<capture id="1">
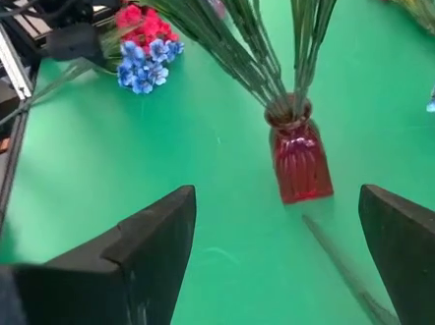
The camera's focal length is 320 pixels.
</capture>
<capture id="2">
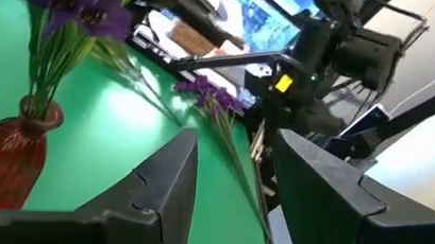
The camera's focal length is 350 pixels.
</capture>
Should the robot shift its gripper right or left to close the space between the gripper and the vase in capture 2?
left

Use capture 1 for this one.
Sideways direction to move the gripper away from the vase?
left

